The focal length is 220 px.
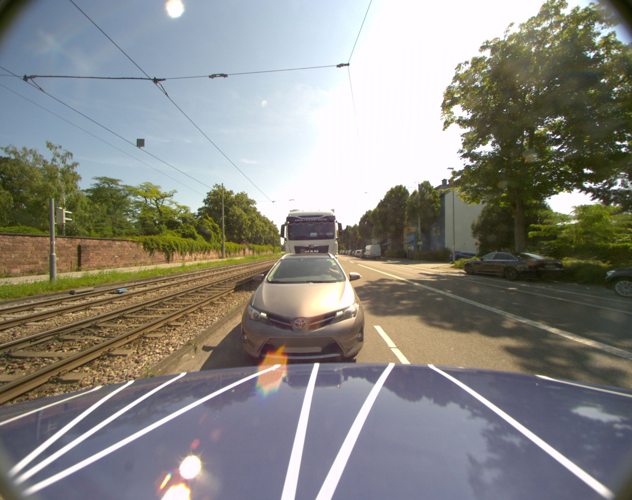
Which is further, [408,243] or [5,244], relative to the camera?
[408,243]

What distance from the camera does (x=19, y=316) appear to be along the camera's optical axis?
578 cm

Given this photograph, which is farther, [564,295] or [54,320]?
[564,295]

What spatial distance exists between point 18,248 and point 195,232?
16.4 m

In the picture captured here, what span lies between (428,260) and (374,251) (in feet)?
35.8

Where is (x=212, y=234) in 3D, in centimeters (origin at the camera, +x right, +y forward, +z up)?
(-1427, 3011, 243)

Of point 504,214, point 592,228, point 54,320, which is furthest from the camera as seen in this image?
point 504,214

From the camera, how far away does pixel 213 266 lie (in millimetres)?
18738

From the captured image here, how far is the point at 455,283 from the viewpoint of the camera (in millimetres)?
10665

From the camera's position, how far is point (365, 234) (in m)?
62.2

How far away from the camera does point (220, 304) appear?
6.93 m

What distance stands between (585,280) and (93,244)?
88.3 ft

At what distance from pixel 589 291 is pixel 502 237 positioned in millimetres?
11739

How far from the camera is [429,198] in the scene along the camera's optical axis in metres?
29.5

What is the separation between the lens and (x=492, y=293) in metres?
8.18

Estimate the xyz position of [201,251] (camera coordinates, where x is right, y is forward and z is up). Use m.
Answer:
(-14.63, 28.09, 0.12)

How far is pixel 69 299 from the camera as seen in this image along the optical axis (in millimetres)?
7631

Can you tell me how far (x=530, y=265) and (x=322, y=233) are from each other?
9745 mm

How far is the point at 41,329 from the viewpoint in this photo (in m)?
4.92

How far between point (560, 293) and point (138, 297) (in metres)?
15.6

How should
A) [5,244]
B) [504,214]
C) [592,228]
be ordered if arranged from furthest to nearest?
[504,214] > [592,228] > [5,244]

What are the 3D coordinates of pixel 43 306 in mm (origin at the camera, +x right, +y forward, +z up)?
(-7737, 6275, -1528)

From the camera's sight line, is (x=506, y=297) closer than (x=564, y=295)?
Yes
